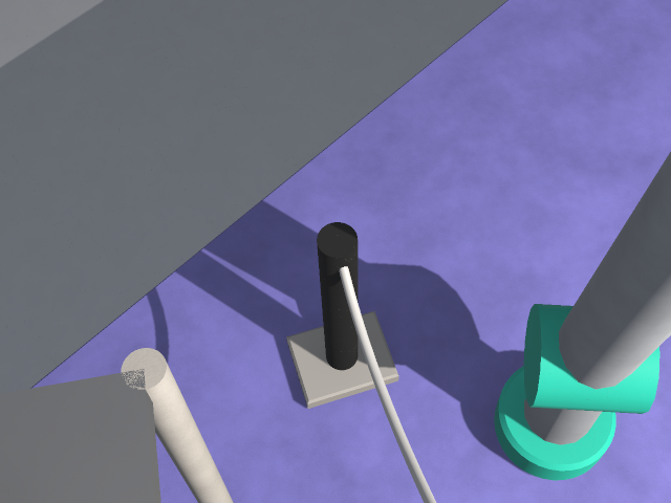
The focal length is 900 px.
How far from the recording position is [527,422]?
71.8 centimetres

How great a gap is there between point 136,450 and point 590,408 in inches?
15.72

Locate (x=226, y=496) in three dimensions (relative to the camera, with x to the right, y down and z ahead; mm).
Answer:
(-54, 122, 451)

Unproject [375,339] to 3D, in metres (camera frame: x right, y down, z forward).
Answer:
(0.035, 0.076, 0.780)

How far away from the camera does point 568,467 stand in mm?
702

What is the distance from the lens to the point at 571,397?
0.603 m

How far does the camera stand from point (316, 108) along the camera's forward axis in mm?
2085

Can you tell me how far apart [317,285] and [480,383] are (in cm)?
17.2

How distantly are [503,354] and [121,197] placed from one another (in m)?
1.353

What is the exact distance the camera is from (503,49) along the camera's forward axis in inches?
37.83

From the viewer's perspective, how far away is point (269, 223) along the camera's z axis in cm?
85.8

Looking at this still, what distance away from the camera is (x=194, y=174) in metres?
2.000

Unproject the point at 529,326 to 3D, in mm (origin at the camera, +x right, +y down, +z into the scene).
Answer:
(141, 54, 647)

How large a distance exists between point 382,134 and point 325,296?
300mm

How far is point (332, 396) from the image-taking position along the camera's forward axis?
29.82 inches

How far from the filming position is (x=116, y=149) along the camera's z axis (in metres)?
2.038

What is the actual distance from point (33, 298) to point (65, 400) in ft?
5.377
